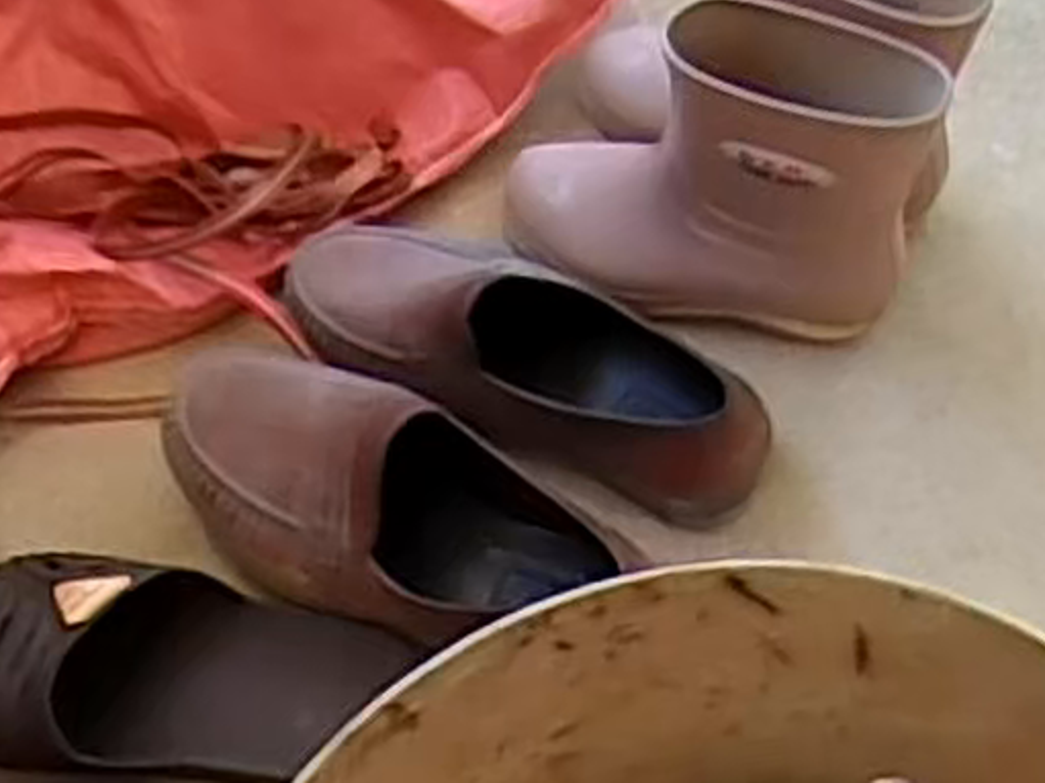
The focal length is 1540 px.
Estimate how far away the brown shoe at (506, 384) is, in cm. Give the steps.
Opposite edges: (296, 248), (761, 475)
True span across the view ~ 26.2 cm
Apparent span = sqrt((761 - 296)**2 + (475 - 248)**2) = 517 px
Depth = focal length * true span / apparent span = 1540 * 26.2 / 517 = 78.0 cm
